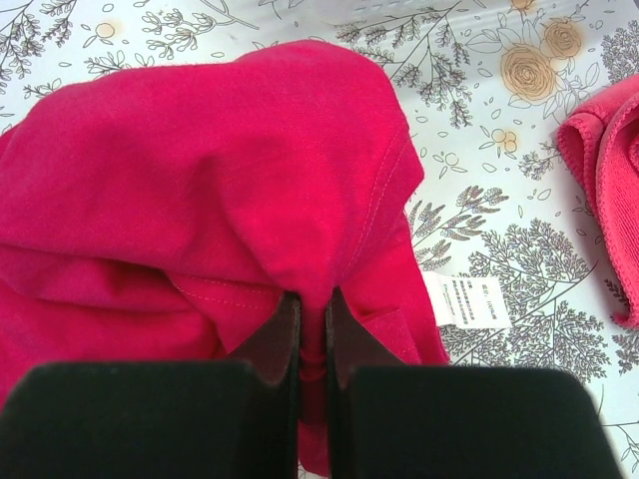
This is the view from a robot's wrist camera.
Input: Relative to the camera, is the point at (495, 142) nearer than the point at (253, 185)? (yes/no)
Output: no
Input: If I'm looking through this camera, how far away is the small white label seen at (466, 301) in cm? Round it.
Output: The distance between the camera and the small white label seen at (466, 301) comes out to 21 cm.
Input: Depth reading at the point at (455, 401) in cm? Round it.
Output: The distance between the lens and the point at (455, 401) is 3 cm.
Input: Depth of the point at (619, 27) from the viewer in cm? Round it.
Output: Measured from the camera, the point at (619, 27) is 27 cm away.
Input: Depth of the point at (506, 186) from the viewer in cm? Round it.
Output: The point at (506, 186) sits 23 cm from the camera.
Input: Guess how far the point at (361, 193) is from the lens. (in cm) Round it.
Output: The point at (361, 193) has a depth from the camera of 13 cm.
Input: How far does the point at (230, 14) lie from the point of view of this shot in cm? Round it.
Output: From the lens, the point at (230, 14) is about 22 cm away.
